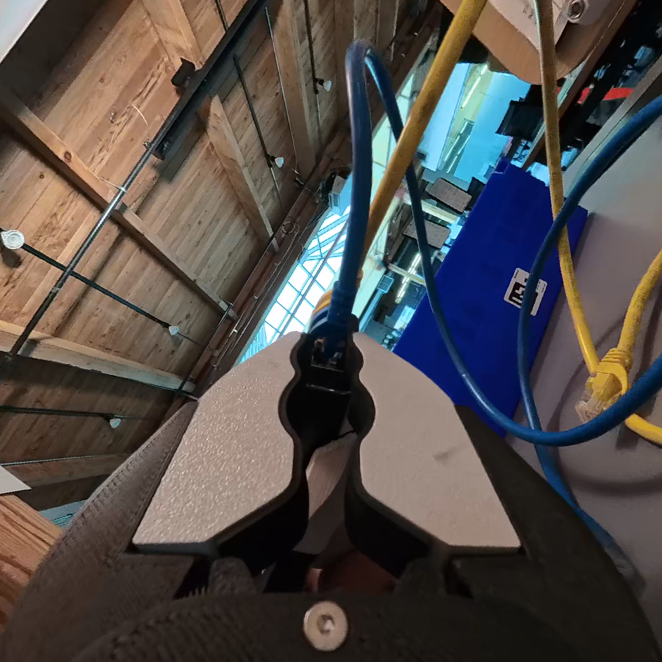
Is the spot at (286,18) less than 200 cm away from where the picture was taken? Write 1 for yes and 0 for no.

0

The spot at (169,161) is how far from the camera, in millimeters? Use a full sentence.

The distance from the camera to the spot at (169,161) is 3618 mm.

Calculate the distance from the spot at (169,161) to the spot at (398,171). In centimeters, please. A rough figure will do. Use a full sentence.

Between the spot at (169,161) and the spot at (398,171), the distance is 409 cm.

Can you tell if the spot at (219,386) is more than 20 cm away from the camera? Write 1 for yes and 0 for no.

0

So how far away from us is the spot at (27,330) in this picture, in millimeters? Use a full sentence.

Measured from the camera, the spot at (27,330) is 2485 mm away.

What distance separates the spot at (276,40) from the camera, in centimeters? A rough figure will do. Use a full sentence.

Measured from the camera, the spot at (276,40) is 415 cm away.

